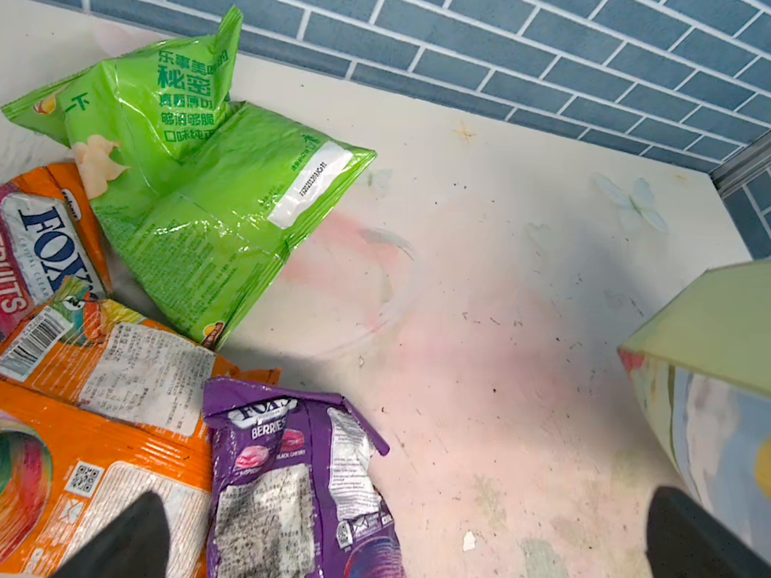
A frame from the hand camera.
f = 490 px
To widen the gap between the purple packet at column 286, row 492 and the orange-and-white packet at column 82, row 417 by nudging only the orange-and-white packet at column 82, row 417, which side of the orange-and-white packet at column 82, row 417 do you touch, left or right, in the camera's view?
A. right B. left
A.
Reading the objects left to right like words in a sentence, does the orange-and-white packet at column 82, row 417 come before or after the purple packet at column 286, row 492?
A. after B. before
B.
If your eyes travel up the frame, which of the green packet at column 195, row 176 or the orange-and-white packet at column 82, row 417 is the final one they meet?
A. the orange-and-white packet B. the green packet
B.
